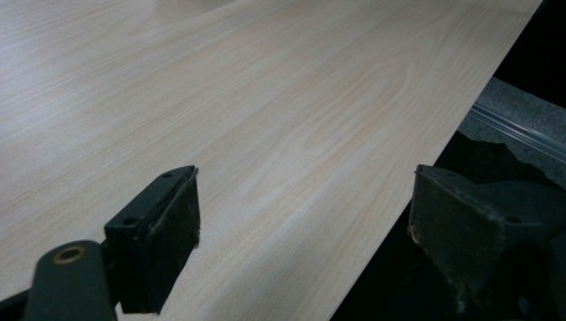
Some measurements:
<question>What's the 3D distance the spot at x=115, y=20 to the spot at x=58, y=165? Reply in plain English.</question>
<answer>The spot at x=115, y=20 and the spot at x=58, y=165 sit about 152 mm from each other.</answer>
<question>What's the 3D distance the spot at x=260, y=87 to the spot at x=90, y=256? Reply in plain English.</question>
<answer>The spot at x=260, y=87 and the spot at x=90, y=256 sit about 168 mm from each other.</answer>
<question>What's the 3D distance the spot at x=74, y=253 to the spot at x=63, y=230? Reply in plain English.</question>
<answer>The spot at x=74, y=253 and the spot at x=63, y=230 sit about 96 mm from each other.</answer>
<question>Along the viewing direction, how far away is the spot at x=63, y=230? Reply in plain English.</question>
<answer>The spot at x=63, y=230 lies at roughly 137 mm from the camera.</answer>
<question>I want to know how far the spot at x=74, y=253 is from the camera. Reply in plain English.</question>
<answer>The distance between the camera and the spot at x=74, y=253 comes out to 63 mm.</answer>
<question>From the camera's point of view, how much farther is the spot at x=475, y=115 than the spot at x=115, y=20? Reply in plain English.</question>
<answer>The spot at x=475, y=115 is more remote from the camera than the spot at x=115, y=20 by 916 mm.</answer>
